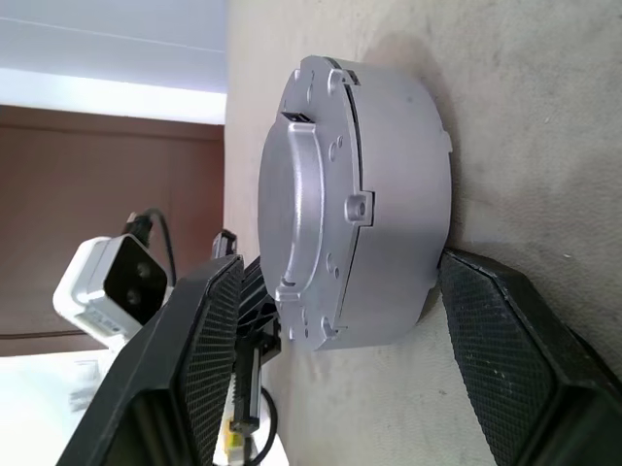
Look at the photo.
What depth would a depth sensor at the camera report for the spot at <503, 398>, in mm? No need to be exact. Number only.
69

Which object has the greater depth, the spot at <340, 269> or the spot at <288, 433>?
spot at <288, 433>

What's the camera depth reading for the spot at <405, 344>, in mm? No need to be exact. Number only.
121

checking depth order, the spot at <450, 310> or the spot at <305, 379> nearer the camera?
spot at <450, 310>

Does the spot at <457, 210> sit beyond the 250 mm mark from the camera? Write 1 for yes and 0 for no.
0

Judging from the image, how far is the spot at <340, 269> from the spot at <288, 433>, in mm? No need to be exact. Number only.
217

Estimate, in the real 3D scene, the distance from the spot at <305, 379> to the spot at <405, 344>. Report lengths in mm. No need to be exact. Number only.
124

